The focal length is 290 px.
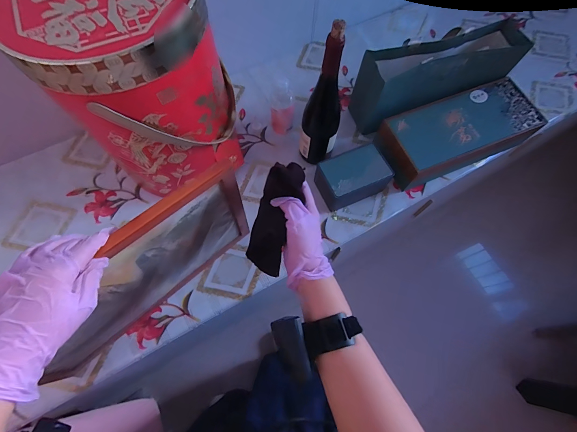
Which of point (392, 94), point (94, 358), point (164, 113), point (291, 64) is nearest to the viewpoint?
point (164, 113)

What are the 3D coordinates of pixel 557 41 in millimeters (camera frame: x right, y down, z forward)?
(819, -532, 889)

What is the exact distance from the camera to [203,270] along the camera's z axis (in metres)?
0.613

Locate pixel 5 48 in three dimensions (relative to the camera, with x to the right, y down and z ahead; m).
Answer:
(-0.329, -0.195, 0.339)

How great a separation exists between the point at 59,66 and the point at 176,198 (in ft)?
0.644

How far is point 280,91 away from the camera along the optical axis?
65.6cm

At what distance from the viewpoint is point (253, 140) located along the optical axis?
74.0cm

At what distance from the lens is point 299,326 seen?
336mm

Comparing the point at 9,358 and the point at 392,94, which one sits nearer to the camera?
the point at 9,358

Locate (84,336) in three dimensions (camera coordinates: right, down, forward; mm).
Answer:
(-304, 179, 434)

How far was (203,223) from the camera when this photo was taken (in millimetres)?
446

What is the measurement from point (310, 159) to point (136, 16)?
1.382 ft

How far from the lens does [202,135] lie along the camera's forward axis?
528 millimetres

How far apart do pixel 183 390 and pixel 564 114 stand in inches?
64.76

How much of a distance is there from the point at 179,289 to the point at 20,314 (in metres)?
0.356

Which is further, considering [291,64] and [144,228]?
[291,64]

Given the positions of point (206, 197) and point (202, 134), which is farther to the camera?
point (202, 134)

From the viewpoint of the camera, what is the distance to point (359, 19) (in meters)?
0.853

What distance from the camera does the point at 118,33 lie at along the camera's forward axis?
13.98 inches

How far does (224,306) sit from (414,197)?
0.493 meters

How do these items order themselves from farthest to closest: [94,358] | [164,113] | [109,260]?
1. [94,358]
2. [164,113]
3. [109,260]

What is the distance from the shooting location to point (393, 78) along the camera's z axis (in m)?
0.600

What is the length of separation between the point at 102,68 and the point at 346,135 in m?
0.552
